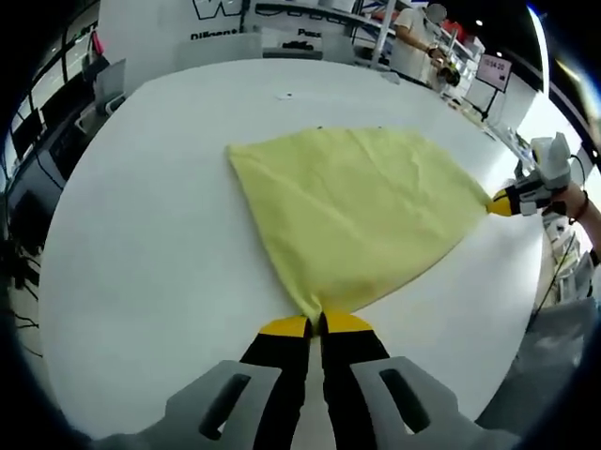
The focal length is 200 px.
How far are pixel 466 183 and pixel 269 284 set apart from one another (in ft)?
1.106

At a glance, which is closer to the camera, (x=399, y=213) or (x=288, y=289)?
(x=288, y=289)

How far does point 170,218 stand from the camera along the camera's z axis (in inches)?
6.00

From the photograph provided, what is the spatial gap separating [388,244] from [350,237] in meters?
0.035

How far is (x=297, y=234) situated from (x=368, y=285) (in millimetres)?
66

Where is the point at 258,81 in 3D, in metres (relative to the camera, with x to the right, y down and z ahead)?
(-0.118, -0.366, 0.398)

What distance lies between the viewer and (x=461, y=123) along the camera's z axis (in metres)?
0.601

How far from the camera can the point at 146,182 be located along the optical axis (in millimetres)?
172

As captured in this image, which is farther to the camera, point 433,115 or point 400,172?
point 433,115

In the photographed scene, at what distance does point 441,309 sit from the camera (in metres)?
0.137

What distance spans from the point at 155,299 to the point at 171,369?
0.180 ft

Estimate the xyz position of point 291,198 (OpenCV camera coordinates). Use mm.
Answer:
(-12, -23, 170)

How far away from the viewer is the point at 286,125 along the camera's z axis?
263mm

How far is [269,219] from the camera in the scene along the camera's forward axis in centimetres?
15.8

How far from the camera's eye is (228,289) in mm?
129

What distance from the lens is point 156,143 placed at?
0.214m

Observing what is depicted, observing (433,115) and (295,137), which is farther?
(433,115)
